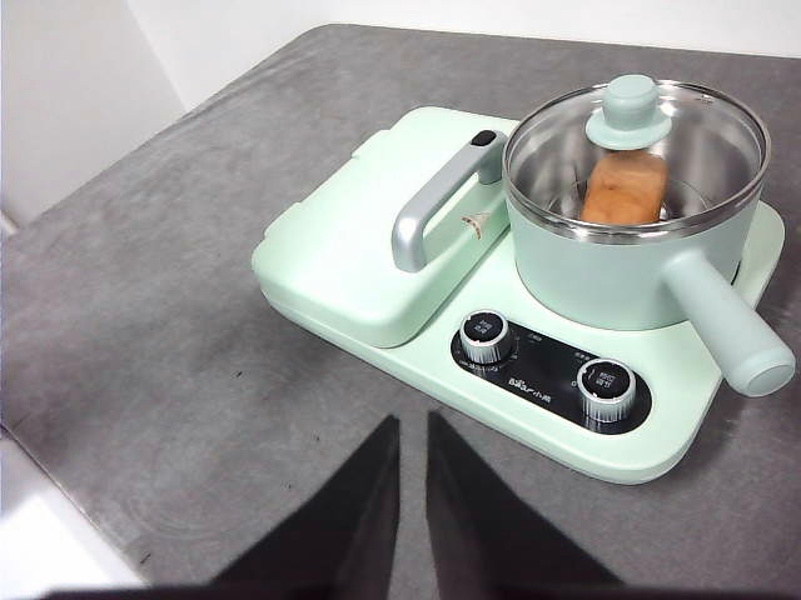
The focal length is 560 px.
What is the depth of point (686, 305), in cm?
31.3
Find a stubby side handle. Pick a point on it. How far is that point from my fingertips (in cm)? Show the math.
Where the fingertips would meet: at (415, 433), depth ≈ 12.3 cm
Stubby side handle: at (726, 329), depth ≈ 28.6 cm
Forward = object depth - fingertip depth = 28.6 - 12.3 = 16.3 cm
Right of the fingertips ≈ 15.8 cm
Down from the fingertips ≈ -1.4 cm
Distance = √(forward² + right² + down²) = √(16.3² + 15.8² + (-1.4)²) = 22.7 cm
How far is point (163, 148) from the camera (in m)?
0.840
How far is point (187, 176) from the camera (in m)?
0.765
